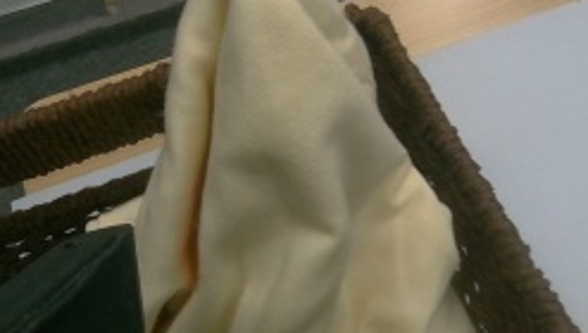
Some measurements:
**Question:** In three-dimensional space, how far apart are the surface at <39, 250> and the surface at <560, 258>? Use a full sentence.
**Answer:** The vector from the surface at <39, 250> to the surface at <560, 258> has a length of 25.8 centimeters.

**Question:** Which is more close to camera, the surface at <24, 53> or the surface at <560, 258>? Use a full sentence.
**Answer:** For the surface at <24, 53> versus the surface at <560, 258>, closer to the camera is the surface at <560, 258>.

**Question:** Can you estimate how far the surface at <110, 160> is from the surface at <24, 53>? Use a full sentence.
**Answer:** As the crow flies, the surface at <24, 53> to the surface at <110, 160> is 112.1 centimeters.

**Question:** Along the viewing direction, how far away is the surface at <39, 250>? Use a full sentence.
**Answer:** The estimated depth of the surface at <39, 250> from the camera is 23.7 centimeters.

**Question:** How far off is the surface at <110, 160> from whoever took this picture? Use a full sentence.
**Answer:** The surface at <110, 160> sits 32.8 centimeters from the camera.

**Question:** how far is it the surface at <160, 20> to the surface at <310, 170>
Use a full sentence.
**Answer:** distance from the surface at <160, 20> to the surface at <310, 170> is roughly 133.7 centimeters

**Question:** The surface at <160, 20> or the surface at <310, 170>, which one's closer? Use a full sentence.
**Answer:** Looking at the surface at <310, 170> and the surface at <160, 20>, what sits nearer the lens is the surface at <310, 170>.

